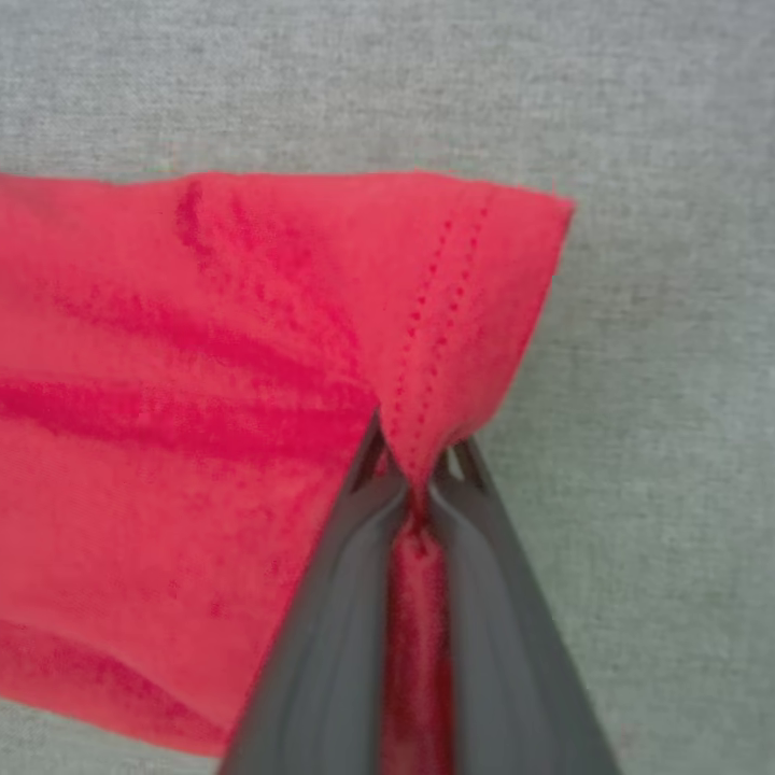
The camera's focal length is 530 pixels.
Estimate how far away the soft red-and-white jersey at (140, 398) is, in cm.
12.9
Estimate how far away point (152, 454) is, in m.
0.124
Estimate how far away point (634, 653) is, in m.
0.119
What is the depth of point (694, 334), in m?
0.117
